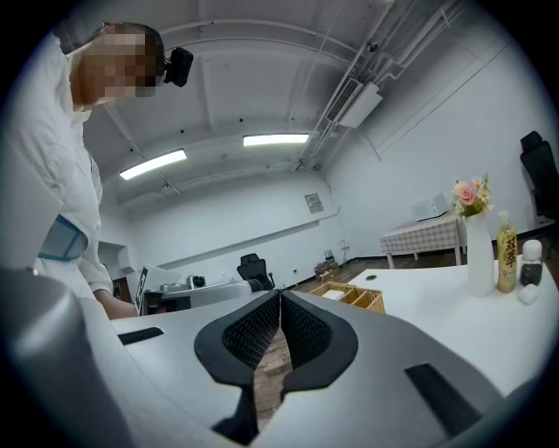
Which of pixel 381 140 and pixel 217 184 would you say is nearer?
pixel 381 140

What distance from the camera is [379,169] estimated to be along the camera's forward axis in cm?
215.9

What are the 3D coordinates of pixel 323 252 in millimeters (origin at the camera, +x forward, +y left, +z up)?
(3331, -1138, -764)

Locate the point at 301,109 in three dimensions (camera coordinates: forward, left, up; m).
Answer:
(2.108, -0.422, 2.229)

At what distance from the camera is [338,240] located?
11.462 ft

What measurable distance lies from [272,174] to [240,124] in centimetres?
157.8

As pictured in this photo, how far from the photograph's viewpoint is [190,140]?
1.820 m

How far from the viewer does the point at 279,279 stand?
2959 mm

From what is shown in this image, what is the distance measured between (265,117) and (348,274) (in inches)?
144.22

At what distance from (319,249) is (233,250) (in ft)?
6.957

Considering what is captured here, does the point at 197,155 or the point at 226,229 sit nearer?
the point at 197,155

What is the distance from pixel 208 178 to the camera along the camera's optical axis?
2.619m

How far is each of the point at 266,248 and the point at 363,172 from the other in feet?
9.182

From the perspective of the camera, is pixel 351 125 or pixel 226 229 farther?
pixel 226 229

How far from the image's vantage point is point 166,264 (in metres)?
2.417

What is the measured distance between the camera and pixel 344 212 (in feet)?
11.150

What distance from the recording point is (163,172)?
2167 millimetres
